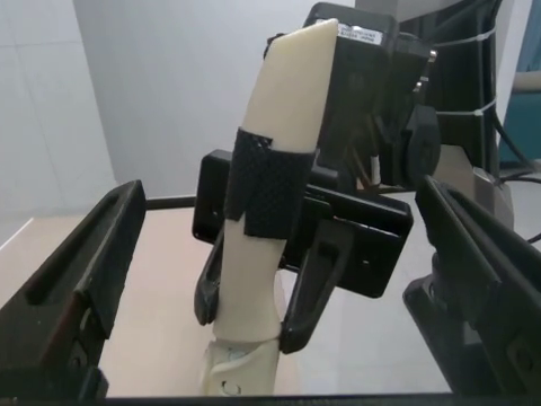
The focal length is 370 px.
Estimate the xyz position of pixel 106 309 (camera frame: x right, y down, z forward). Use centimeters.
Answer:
(-4.1, 2.7, 9.0)

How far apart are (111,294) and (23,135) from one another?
96.8cm

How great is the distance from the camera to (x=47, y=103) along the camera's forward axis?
0.971 meters

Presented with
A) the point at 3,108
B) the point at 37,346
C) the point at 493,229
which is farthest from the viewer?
the point at 3,108

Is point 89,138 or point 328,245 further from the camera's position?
point 89,138

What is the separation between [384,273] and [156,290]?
0.529 metres

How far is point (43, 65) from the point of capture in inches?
37.32

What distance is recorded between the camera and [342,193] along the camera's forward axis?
0.171 meters

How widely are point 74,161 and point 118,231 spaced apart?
118.1 centimetres

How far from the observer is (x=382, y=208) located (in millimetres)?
165

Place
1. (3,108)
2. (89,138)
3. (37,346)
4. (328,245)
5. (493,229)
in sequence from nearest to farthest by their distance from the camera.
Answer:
1. (37,346)
2. (493,229)
3. (328,245)
4. (3,108)
5. (89,138)

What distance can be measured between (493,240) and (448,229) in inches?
0.52

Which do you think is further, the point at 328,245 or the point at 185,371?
the point at 185,371

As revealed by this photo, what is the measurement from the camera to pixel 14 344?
0.066 metres

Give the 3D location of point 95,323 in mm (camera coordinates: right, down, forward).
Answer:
(-42, 29, 85)

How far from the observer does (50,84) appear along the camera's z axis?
985mm

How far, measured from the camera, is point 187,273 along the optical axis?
2.188 feet

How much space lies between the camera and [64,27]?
42.34 inches

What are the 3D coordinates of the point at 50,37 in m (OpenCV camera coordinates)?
(-0.608, -0.455, 0.983)

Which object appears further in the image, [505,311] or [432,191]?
[432,191]

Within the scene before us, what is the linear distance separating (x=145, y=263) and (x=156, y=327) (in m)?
0.195

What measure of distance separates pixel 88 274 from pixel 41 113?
3.463 feet

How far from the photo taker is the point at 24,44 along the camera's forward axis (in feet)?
2.821
